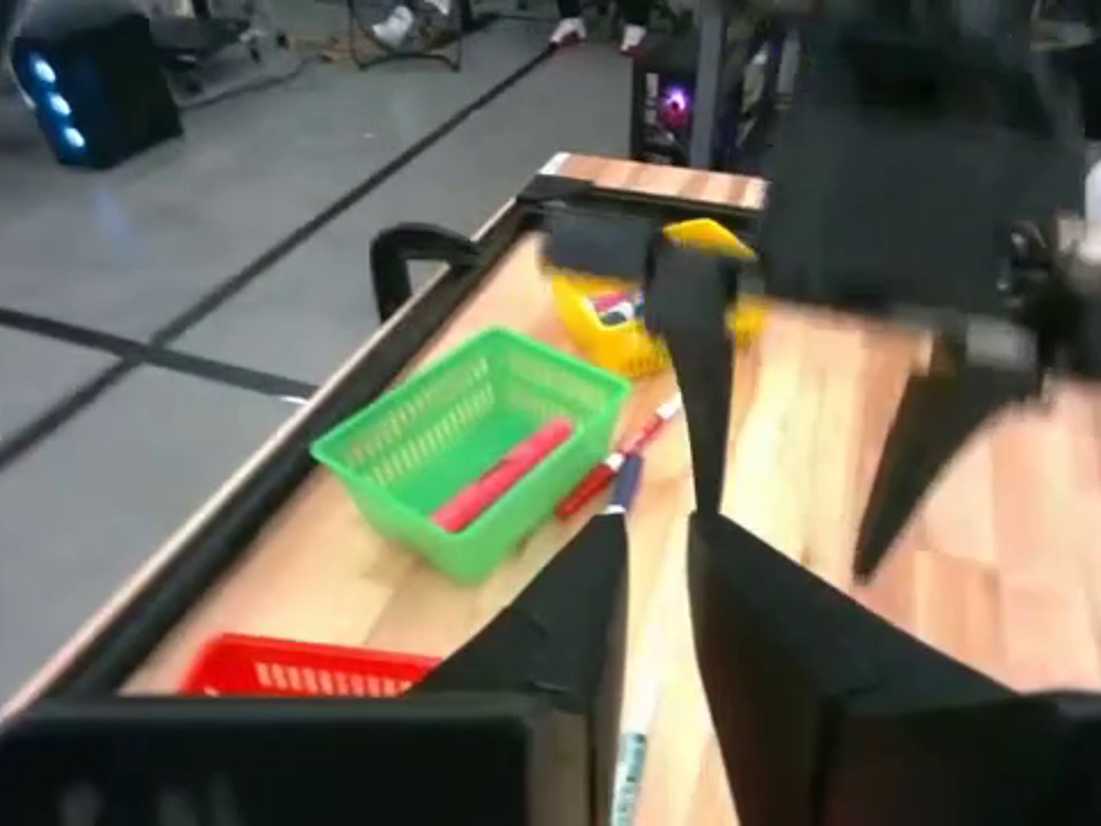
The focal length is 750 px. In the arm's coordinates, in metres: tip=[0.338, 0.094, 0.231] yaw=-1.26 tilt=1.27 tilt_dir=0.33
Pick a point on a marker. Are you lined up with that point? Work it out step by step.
Marker: at (597, 480)
Going straight down, the gripper lands: below the image
Gap right in the image ≈ -0.020 m
Gap up in the image ≈ 0.261 m
Image right, in the arm's axes = (cos(yaw), sin(yaw)) = (cos(-1.26), sin(-1.26)) = (0.306, -0.952)
Image up, in the arm's axes = (-sin(yaw), cos(yaw)) = (0.952, 0.306)
Move = gap right · image right + gap up · image up = -0.020 · (0.306, -0.952) + 0.261 · (0.952, 0.306) = (0.242, 0.099) m
New position = tip + move = (0.338, 0.094) + (0.242, 0.099) = (0.580, 0.193) m
Distance to move = √(0.242² + 0.099²) = 0.261 m
Lined up (within 0.02 m)? 0.261 ≥ 0.02, so no
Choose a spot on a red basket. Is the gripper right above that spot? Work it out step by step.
Red basket: at (251, 666)
Going straight down, the gripper lands: below the image
Gap right in the image ≈ -0.165 m
Gap up in the image ≈ 0.110 m
Image right, in the arm's axes = (cos(yaw), sin(yaw)) = (cos(-1.26), sin(-1.26)) = (0.306, -0.952)
Image up, in the arm's axes = (-sin(yaw), cos(yaw)) = (0.952, 0.306)
Move = gap right · image right + gap up · image up = -0.165 · (0.306, -0.952) + 0.110 · (0.952, 0.306) = (0.054, 0.191) m
New position = tip + move = (0.338, 0.094) + (0.054, 0.191) = (0.392, 0.285) m
Distance to move = √(0.054² + 0.191²) = 0.198 m
Lined up (within 0.02 m)? 0.198 ≥ 0.02, so no
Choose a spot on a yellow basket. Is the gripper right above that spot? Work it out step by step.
Yellow basket: at (622, 347)
Going straight down, the gripper lands: below the image
Gap right in the image ≈ -0.001 m
Gap up in the image ≈ 0.362 m
Image right, in the arm's axes = (cos(yaw), sin(yaw)) = (cos(-1.26), sin(-1.26)) = (0.306, -0.952)
Image up, in the arm's axes = (-sin(yaw), cos(yaw)) = (0.952, 0.306)
Move = gap right · image right + gap up · image up = -0.001 · (0.306, -0.952) + 0.362 · (0.952, 0.306) = (0.344, 0.112) m
New position = tip + move = (0.338, 0.094) + (0.344, 0.112) = (0.682, 0.206) m
Distance to move = √(0.344² + 0.112²) = 0.362 m
Lined up (within 0.02 m)? 0.362 ≥ 0.02, so no
